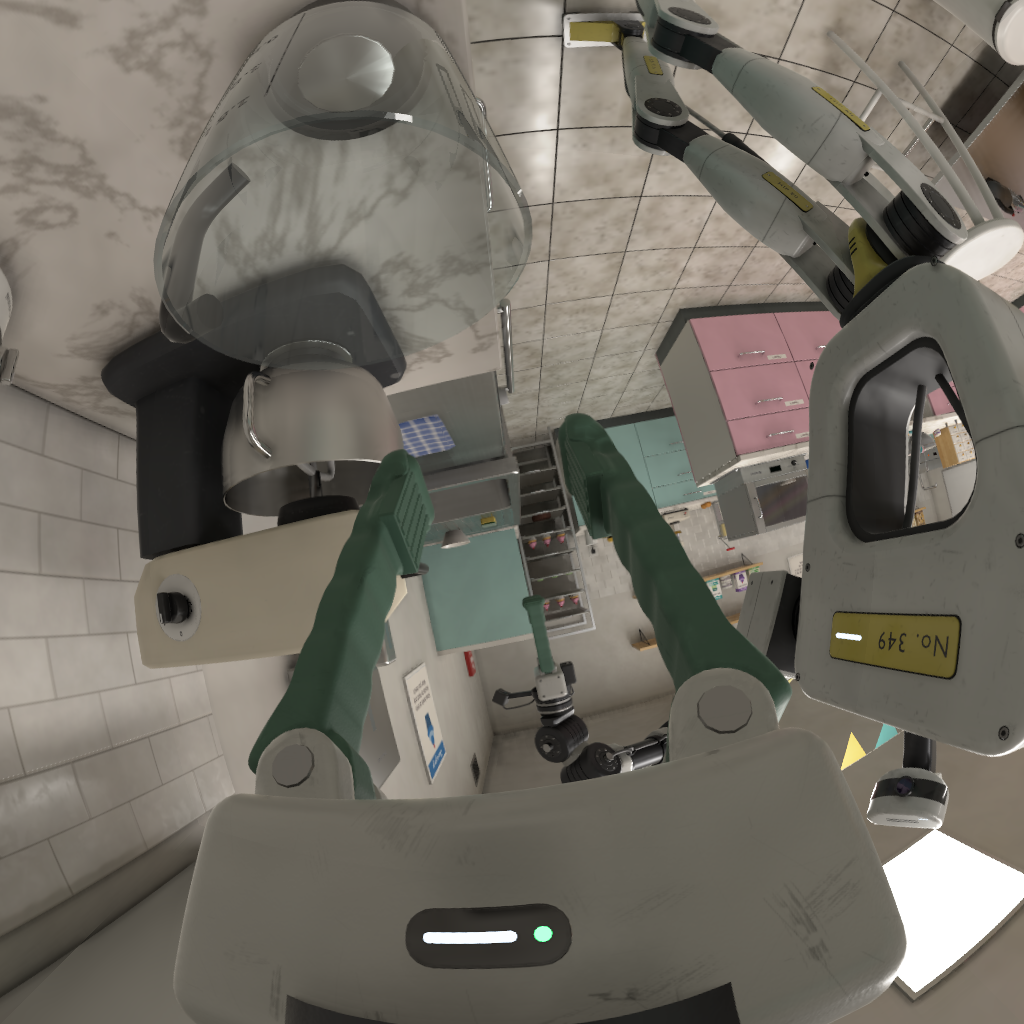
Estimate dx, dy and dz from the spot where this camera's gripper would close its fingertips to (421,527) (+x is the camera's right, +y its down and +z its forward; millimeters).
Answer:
(-25, 21, -12)

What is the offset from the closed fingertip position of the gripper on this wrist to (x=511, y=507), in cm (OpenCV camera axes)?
(0.5, -0.4, 177.2)

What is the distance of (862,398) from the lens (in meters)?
0.48

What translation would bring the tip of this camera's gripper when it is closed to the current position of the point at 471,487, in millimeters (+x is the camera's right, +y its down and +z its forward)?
(-165, -89, 1789)

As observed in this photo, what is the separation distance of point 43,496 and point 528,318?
208.8 centimetres

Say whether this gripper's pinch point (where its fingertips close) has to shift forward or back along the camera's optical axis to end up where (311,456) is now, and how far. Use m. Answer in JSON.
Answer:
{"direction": "forward", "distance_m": 0.188}

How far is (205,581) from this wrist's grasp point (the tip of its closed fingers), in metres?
0.36

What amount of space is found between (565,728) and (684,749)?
0.74 meters

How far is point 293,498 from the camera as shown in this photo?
1.736 ft

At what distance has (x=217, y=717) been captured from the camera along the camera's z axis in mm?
633

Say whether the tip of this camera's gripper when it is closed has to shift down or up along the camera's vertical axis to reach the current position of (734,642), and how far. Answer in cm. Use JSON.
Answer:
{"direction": "down", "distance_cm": 4.0}

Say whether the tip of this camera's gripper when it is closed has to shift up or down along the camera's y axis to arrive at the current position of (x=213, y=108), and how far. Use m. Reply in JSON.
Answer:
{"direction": "up", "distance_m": 0.249}

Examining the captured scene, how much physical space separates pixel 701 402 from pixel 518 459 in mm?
2289

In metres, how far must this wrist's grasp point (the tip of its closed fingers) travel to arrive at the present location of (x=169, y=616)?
0.39

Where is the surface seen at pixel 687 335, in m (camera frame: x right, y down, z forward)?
(0.939, -0.944, 2.233)

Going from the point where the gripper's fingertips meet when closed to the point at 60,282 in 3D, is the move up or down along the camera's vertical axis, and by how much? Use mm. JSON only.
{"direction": "up", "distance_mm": 193}

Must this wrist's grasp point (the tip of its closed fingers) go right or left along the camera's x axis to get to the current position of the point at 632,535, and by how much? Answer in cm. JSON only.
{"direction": "right", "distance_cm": 3.8}

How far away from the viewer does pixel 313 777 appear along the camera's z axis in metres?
0.07

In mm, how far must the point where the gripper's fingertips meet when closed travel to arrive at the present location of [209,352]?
406

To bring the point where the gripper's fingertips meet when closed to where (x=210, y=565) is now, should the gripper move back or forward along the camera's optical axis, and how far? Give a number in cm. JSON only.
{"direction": "forward", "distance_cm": 20.5}
